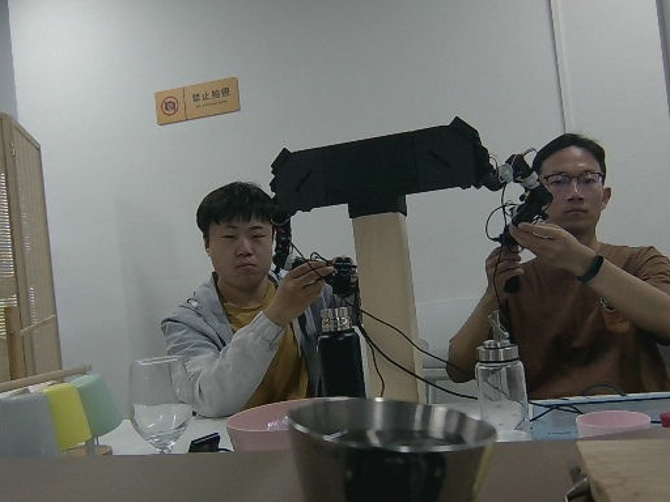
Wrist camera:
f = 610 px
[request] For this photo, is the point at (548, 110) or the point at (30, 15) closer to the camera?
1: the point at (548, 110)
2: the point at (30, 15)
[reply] 1
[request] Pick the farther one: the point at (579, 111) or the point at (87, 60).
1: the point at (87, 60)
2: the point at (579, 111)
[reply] 1
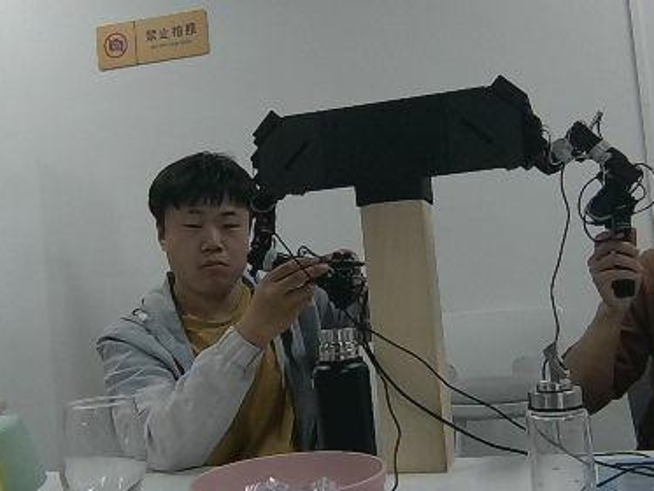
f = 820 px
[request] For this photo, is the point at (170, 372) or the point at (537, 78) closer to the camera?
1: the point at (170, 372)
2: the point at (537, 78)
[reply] 1
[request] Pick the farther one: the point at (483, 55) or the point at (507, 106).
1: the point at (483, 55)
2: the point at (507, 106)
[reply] 1
